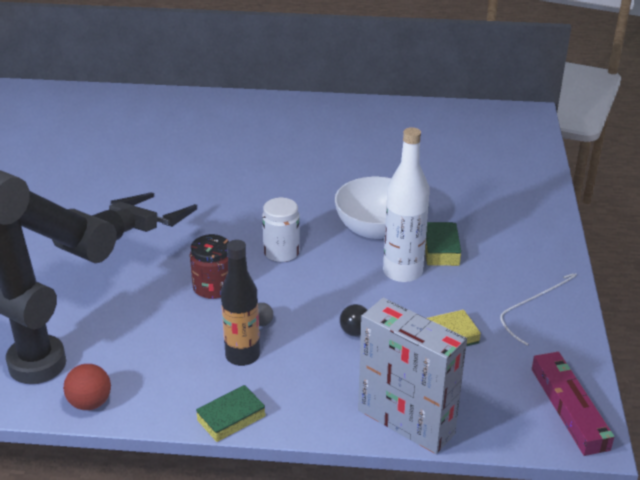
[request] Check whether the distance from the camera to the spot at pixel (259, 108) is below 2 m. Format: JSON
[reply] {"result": false}
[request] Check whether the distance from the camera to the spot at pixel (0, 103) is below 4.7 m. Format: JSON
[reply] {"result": true}
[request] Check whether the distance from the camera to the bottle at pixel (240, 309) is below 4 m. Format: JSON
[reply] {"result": true}
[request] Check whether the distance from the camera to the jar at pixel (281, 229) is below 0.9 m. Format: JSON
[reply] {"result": false}
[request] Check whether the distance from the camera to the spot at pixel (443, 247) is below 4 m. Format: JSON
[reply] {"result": true}
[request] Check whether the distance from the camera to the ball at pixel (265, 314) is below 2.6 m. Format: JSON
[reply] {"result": true}
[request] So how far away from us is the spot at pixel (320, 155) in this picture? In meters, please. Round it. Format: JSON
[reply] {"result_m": 2.2}
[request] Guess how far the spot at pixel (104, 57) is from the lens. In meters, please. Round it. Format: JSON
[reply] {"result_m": 2.4}
